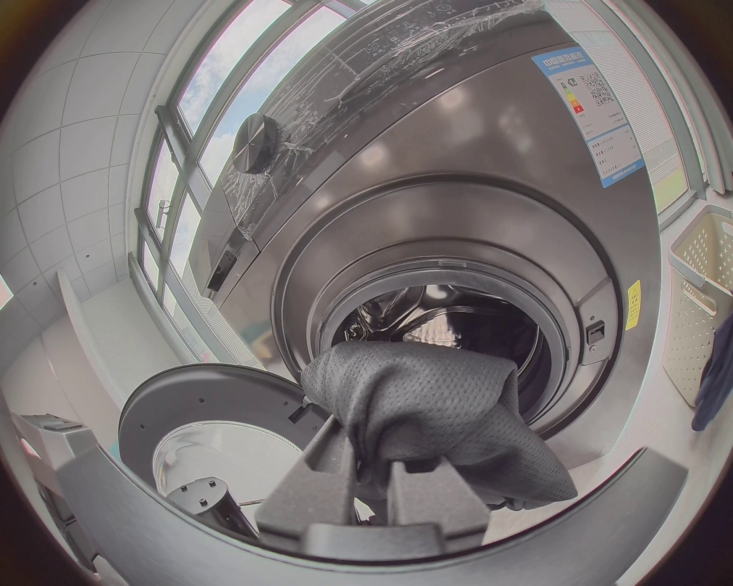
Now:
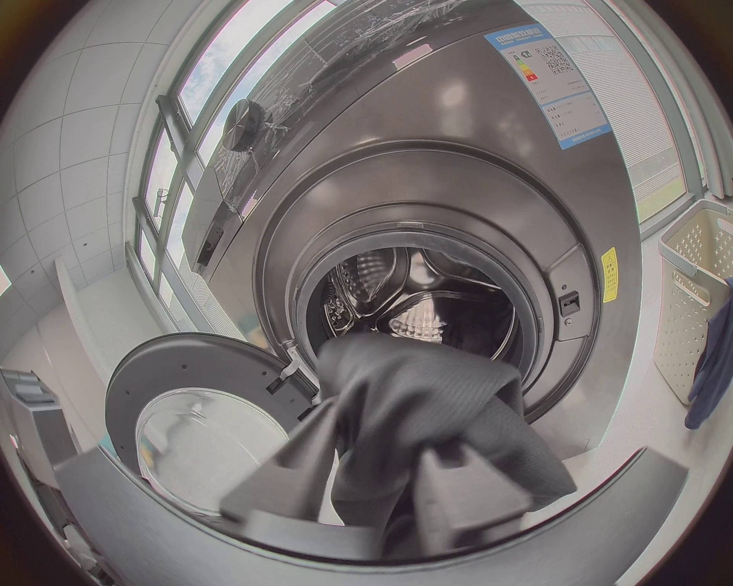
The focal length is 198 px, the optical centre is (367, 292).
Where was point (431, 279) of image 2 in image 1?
[445, 294]
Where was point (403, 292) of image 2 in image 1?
[418, 308]
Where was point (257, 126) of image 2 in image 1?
[275, 146]
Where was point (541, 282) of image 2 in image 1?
[572, 314]
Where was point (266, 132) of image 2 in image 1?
[286, 154]
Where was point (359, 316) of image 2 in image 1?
[372, 331]
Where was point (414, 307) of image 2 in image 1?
[428, 322]
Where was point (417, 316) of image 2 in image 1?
[433, 332]
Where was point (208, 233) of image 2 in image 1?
[220, 259]
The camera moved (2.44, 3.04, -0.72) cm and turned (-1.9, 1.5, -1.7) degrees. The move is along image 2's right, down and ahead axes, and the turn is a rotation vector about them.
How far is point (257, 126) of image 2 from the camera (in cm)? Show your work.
Match in image 1: (275, 146)
Lens distortion: too large to triangulate
Depth by eye ≈ 15.0 cm
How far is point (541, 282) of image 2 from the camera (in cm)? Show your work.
Match in image 1: (572, 314)
Lens distortion: too large to triangulate
Depth by eye ≈ 14.7 cm
